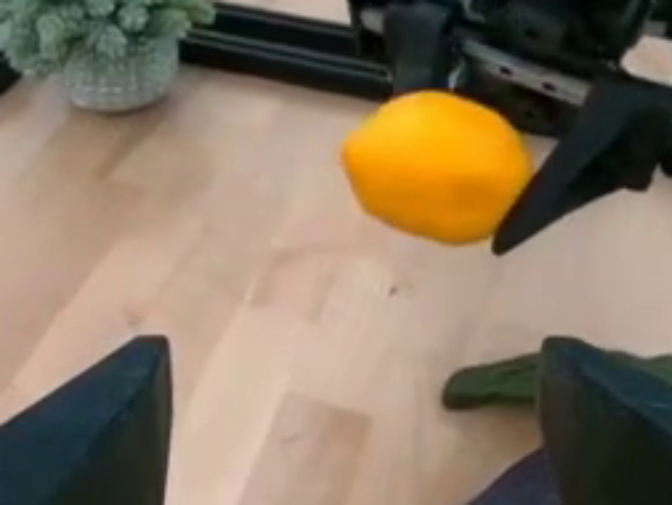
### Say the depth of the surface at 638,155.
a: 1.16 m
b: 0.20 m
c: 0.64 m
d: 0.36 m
d

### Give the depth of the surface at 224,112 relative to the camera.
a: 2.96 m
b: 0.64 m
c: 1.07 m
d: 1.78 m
b

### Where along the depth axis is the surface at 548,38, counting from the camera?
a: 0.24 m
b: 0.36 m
b

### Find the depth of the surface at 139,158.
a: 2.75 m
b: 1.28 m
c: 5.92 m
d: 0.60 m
d

